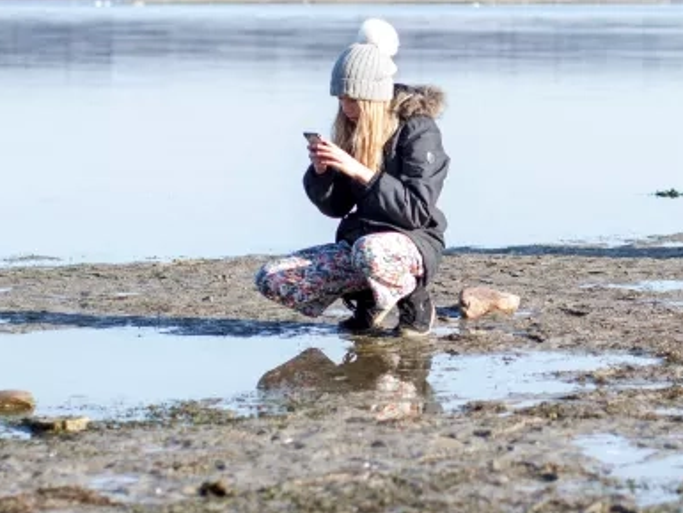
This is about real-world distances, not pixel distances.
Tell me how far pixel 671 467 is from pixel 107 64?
35.9 m

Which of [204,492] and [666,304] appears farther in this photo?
[666,304]

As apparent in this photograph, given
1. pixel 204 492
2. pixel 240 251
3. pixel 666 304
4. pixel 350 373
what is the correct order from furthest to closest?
pixel 240 251, pixel 666 304, pixel 350 373, pixel 204 492

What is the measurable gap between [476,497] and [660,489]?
0.59 metres

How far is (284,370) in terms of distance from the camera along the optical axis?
28.6ft

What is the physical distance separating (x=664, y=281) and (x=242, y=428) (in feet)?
15.7

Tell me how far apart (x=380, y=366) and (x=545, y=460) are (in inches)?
82.4

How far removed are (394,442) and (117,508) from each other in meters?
1.28

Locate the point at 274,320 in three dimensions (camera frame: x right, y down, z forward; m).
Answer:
(-0.32, 0.31, 10.07)

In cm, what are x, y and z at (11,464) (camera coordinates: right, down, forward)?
(-105, 66, 668)

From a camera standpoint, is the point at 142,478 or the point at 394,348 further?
the point at 394,348

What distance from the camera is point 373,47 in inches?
344

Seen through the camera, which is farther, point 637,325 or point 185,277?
point 185,277

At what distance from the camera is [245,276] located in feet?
38.4

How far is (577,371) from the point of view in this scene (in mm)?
8548

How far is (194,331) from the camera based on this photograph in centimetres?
974

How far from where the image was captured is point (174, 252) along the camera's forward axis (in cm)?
1325

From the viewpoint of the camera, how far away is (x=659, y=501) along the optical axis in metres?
6.17

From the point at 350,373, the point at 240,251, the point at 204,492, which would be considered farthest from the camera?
the point at 240,251

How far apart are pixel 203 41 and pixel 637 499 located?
53512mm

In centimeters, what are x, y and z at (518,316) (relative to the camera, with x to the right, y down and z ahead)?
(85, 29, 1008)

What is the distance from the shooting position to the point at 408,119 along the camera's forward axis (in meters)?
8.88

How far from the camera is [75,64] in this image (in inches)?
1649
